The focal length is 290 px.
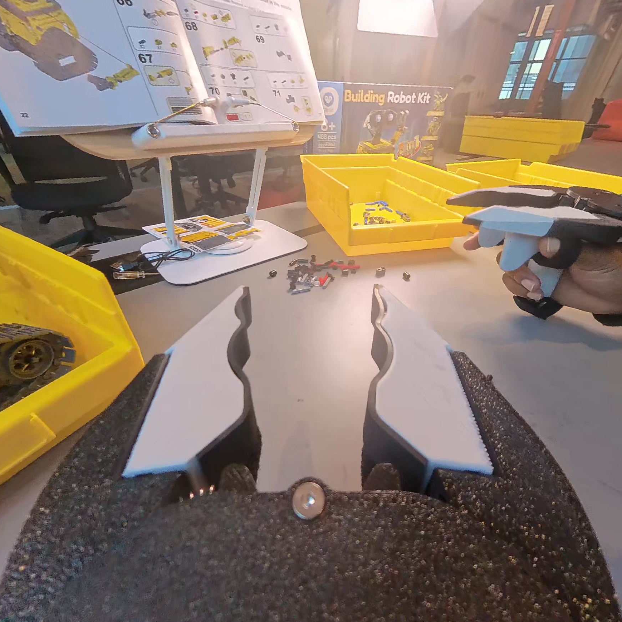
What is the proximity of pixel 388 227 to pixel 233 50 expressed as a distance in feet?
0.940

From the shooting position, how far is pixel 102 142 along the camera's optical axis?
0.279m

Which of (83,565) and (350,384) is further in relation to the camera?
(350,384)

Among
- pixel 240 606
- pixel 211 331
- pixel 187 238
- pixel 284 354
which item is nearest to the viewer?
pixel 240 606

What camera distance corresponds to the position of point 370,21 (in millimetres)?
590

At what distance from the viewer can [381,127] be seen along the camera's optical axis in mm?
633

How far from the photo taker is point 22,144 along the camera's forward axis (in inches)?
65.12

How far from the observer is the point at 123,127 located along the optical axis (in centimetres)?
28.1

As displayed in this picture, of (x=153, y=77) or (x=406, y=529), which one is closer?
(x=406, y=529)

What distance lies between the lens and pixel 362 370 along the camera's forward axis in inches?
10.22

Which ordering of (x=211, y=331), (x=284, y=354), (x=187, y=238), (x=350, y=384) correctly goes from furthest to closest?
(x=187, y=238), (x=284, y=354), (x=350, y=384), (x=211, y=331)

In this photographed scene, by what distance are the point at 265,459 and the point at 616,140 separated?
364.1 cm

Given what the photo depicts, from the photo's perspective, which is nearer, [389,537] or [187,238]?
[389,537]

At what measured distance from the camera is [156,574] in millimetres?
43

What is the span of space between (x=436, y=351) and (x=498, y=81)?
3.552 m

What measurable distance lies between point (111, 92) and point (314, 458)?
1.176 ft

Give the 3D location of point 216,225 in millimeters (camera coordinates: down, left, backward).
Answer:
(-158, 174, -546)

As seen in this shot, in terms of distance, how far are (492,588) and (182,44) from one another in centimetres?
44.0

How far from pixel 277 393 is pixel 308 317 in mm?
108

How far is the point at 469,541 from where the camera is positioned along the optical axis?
45 millimetres

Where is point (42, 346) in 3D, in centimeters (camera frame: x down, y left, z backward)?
(2.9, 21.3, -23.4)

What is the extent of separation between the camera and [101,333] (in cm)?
21.7

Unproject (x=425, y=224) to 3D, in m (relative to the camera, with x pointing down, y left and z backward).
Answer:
(-0.127, -0.171, -0.427)
